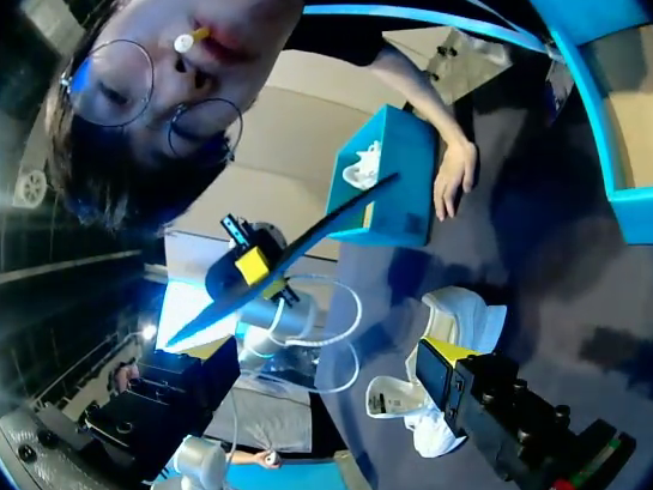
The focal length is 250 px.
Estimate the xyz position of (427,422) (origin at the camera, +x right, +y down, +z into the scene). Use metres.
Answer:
(0.147, 0.259, 0.281)

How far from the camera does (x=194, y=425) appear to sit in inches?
2.41

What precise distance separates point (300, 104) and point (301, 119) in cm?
15.7

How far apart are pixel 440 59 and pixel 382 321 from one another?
229.9 cm

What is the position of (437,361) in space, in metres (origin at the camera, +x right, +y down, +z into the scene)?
(0.043, 0.045, 0.083)

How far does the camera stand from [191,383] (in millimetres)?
65

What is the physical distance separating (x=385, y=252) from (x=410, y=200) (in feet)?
0.715

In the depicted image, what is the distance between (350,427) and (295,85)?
247.2 cm

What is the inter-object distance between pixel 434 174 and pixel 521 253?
0.294 meters

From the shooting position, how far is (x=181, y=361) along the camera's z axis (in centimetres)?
6.8

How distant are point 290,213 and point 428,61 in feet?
6.137

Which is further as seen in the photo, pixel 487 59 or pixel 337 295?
pixel 487 59

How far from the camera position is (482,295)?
33.9cm

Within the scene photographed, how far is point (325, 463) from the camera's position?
6.834 ft

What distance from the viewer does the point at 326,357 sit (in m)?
0.984

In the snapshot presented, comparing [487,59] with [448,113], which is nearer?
[448,113]

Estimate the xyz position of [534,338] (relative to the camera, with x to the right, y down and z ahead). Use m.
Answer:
(0.268, 0.119, 0.225)

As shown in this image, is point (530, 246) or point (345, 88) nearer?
point (530, 246)

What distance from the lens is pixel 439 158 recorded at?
50.6 cm

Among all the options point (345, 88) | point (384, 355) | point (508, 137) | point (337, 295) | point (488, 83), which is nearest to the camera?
point (508, 137)

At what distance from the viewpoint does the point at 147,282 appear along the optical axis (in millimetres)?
4823

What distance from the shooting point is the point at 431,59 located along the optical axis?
165.5 centimetres

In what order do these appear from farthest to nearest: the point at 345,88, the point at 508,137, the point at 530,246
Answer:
the point at 345,88 > the point at 508,137 > the point at 530,246
